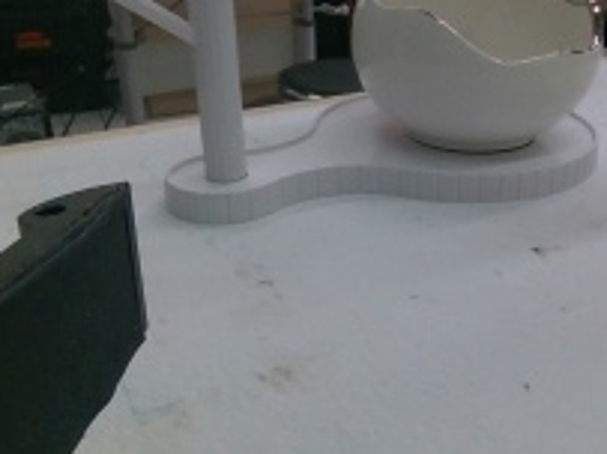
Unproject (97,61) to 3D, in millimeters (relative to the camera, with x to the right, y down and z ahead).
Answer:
(-796, -653, 2611)

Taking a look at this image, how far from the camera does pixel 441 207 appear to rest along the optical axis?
0.315 metres

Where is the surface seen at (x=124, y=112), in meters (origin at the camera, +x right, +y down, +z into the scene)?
(-0.500, -0.329, 1.895)

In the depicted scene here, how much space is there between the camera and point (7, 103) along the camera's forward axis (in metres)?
1.664

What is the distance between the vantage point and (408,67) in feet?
1.023

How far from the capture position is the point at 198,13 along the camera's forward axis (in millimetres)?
285

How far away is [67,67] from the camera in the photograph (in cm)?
261.4

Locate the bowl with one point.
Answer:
[479, 52]

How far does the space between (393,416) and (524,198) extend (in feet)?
0.557

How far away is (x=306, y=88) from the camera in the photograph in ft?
4.211

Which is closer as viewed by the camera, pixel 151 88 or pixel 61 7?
pixel 151 88

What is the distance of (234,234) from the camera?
11.76 inches

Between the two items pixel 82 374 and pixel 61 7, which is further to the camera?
pixel 61 7

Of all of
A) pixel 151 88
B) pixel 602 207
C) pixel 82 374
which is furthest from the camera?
pixel 151 88

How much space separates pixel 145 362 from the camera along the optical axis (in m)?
0.219

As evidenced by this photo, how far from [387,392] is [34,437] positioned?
5.64 inches

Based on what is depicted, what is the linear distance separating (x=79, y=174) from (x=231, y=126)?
10.5cm

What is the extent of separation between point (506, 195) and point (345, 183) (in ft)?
0.269
